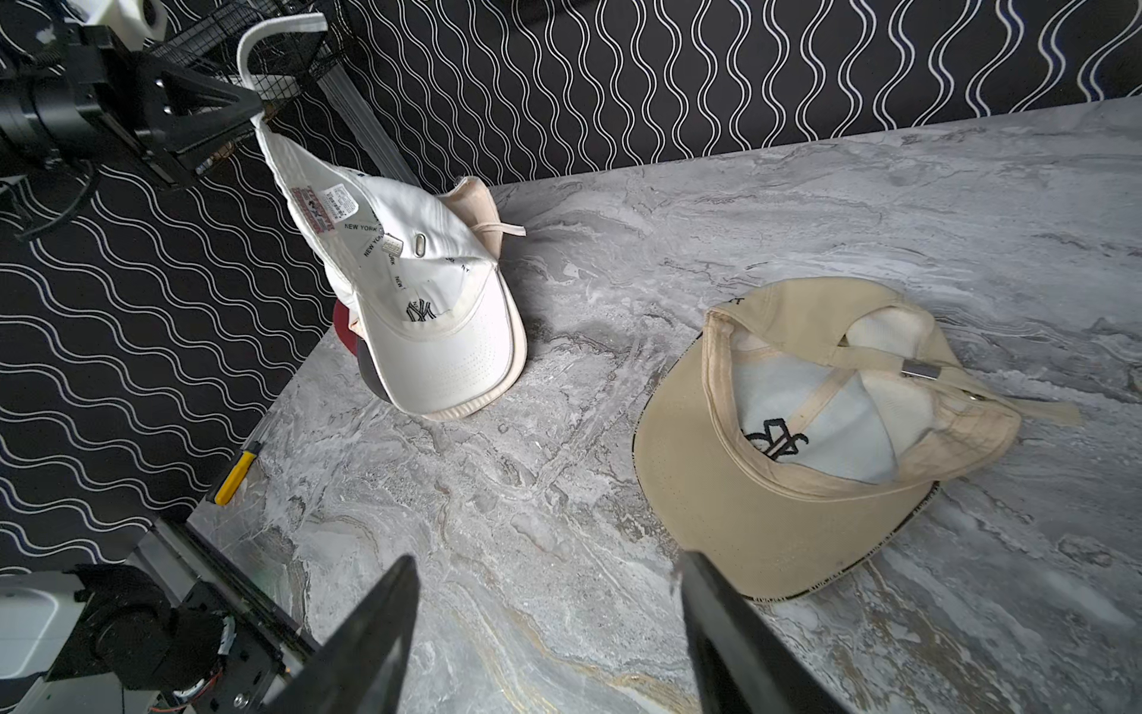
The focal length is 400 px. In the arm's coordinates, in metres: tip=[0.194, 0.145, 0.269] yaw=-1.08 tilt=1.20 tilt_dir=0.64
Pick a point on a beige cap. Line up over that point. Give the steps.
Beige cap: pixel (810, 420)
Where the gripper would land: (692, 671)
Offset right in the image ≈ 0.134 m
Offset up in the image ≈ 0.160 m
Image right, in the arm's axes = (cos(yaw), sin(yaw)) = (cos(-1.08), sin(-1.08)) = (0.471, -0.882)
Image up, in the arm's axes = (-sin(yaw), cos(yaw)) = (0.882, 0.471)
Move = offset right · image right + offset up · image up = 0.134 · (0.471, -0.882) + 0.160 · (0.882, 0.471) = (0.204, -0.043) m
New position = tip + move = (0.194, 0.145) + (0.204, -0.043) = (0.398, 0.102) m
Distance to move = √(0.204² + (-0.043)²) = 0.208 m
Lined up already (within 0.02 m)? 0.208 ≥ 0.02, so no
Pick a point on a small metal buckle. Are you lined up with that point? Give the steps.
Small metal buckle: pixel (913, 368)
Where the gripper would land: (692, 671)
Offset right in the image ≈ 0.203 m
Offset up in the image ≈ 0.164 m
Image right, in the arm's axes = (cos(yaw), sin(yaw)) = (cos(-1.08), sin(-1.08)) = (0.471, -0.882)
Image up, in the arm's axes = (-sin(yaw), cos(yaw)) = (0.882, 0.471)
Move = offset right · image right + offset up · image up = 0.203 · (0.471, -0.882) + 0.164 · (0.882, 0.471) = (0.240, -0.102) m
New position = tip + move = (0.194, 0.145) + (0.240, -0.102) = (0.434, 0.043) m
Distance to move = √(0.240² + (-0.102)²) = 0.261 m
Lined up (within 0.02 m)? 0.261 ≥ 0.02, so no
